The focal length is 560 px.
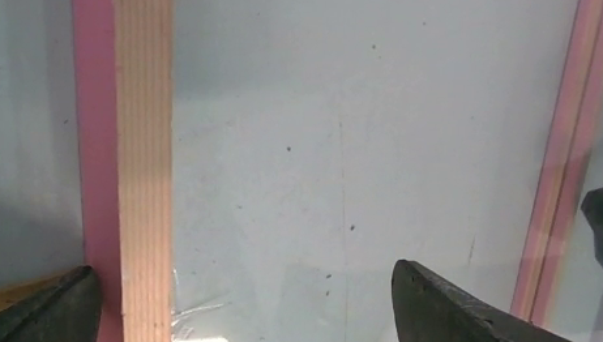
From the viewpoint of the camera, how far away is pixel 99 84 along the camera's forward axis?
131 millimetres

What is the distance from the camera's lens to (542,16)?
31.9cm

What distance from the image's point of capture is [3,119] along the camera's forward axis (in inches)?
4.94

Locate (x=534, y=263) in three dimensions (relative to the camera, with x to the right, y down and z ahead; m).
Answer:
(0.158, 0.064, 0.393)

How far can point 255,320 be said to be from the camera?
20.7 centimetres

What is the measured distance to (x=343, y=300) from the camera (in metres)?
0.247

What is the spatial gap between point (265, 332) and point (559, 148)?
0.825 feet

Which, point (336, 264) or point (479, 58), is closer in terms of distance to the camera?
point (336, 264)

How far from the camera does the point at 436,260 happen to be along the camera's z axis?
0.990ft

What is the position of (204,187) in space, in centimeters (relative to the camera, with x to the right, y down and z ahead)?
(-3.1, 0.5, 17.4)

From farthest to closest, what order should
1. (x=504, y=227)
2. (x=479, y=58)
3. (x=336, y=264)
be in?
(x=504, y=227) → (x=479, y=58) → (x=336, y=264)

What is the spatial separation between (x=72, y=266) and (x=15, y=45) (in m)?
0.060

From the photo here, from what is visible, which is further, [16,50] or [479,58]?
[479,58]

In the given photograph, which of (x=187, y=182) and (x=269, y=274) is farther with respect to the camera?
(x=269, y=274)

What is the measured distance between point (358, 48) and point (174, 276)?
0.351ft

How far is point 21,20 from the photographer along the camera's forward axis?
0.124 metres

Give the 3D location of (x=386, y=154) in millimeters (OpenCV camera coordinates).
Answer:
(36, -6, 244)

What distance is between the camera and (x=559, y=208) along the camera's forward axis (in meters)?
0.390

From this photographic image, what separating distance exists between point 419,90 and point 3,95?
0.569 ft

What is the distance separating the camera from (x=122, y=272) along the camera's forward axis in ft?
0.464

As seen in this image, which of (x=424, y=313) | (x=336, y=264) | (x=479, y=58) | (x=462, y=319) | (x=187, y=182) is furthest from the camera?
(x=479, y=58)

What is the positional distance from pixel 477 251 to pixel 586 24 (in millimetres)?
149

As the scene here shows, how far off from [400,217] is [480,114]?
0.075 m
